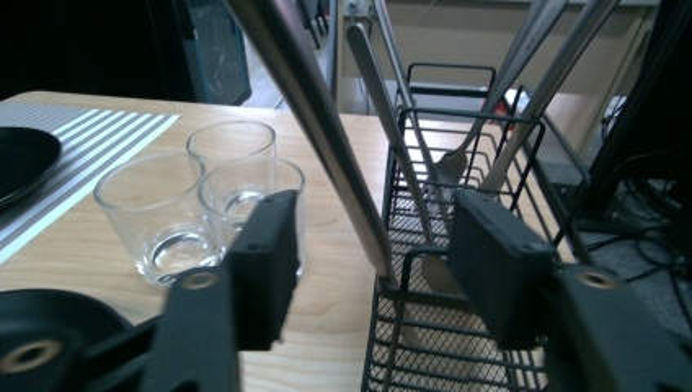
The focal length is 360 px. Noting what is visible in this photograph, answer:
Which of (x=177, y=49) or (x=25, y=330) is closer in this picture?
(x=25, y=330)

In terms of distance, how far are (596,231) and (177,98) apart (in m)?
1.72

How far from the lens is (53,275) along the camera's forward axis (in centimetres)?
28.6

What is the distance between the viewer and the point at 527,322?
75 millimetres

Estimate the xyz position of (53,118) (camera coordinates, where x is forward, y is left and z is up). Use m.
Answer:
(0.521, 0.431, 0.116)

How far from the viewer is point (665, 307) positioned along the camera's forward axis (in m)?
1.04

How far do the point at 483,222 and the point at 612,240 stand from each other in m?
1.49

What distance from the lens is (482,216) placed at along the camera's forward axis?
0.09m

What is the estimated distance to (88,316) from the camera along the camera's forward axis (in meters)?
0.22

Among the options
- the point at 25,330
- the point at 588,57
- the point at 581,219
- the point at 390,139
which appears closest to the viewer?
the point at 390,139

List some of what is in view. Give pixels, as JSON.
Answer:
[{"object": "steel utensil handle", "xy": [315, 115]}]

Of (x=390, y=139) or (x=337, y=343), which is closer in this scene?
(x=390, y=139)

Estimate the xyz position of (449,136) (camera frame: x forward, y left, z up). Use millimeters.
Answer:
(490, -146, 84)

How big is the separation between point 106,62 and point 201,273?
1.68 metres

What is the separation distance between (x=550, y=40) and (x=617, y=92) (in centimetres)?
38.6

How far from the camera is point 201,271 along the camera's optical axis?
0.07m

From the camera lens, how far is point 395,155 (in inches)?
7.89

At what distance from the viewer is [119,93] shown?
145.0cm
